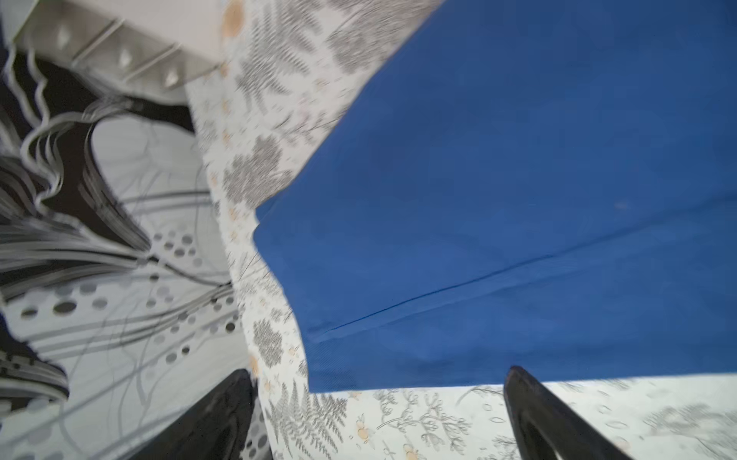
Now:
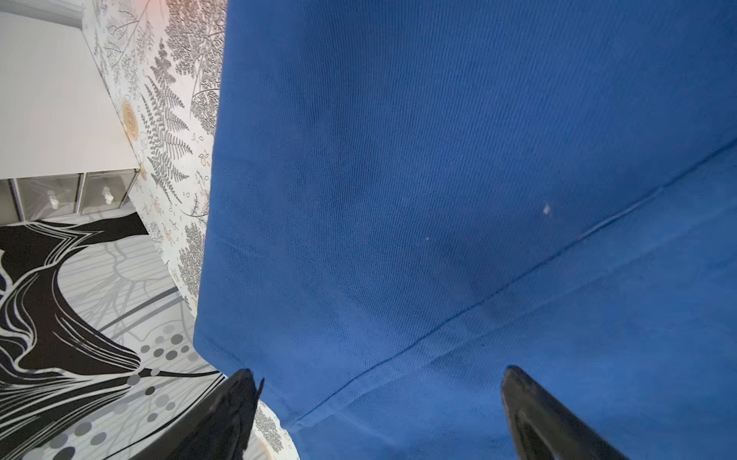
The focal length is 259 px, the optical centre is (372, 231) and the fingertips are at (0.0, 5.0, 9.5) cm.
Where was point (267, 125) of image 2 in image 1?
[424, 84]
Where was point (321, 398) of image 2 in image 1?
[366, 313]
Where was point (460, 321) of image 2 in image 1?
[532, 265]
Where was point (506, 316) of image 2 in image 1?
[565, 266]
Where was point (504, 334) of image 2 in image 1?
[557, 278]
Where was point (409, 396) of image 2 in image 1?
[460, 317]
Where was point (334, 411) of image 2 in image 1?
[375, 325]
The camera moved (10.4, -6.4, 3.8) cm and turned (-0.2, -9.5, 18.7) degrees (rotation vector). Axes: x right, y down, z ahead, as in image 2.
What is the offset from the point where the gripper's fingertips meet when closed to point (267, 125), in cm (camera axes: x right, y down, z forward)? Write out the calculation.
Match in image 1: (424, 84)
Lens distortion: small
Without the rotation = (424, 84) rotated by (0.2, 9.5, -18.7) degrees = (417, 62)
Disparity in x = 417 − 267 = 150 px
Pixels from centre = 417 − 372 = 45 px
Depth = (focal length × move right − pixels from centre × move ahead) / disparity = (259 × 10.4 − 45 × 3.8) / 150 = (2693.6 − 171) / 150 = 2522.6 / 150 = 16.8 cm
Right of the camera ≈ -6.8 cm
Down from the camera ≈ -6.4 cm
From the fingertips = (right, down, depth) − fingertips = (-6.8, -6.4, 16.8) − (0.0, 5.0, 9.5) = (-6.8, -11.4, 7.3) cm
Between the fingers? no
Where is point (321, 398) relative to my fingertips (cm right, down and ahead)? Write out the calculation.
Match in image 1: (366, 313)
Lens distortion: small
Without the rotation = (366, 313) rotated by (0.2, 9.5, -18.7) degrees = (436, 304)
Disparity in x = 436 − 321 = 115 px
Pixels from centre = 436 − 372 = 64 px
Depth = (focal length × move right − pixels from centre × move ahead) / disparity = (259 × 10.4 − 64 × 3.8) / 115 = (2693.6 − 243.2) / 115 = 2450.4 / 115 = 21.3 cm
Right of the camera ≈ -4.2 cm
Down from the camera ≈ 13.0 cm
From the fingertips = (right, down, depth) − fingertips = (-4.2, 13.0, 21.3) − (0.0, 5.0, 9.5) = (-4.2, 8.0, 11.8) cm
Between the fingers? no
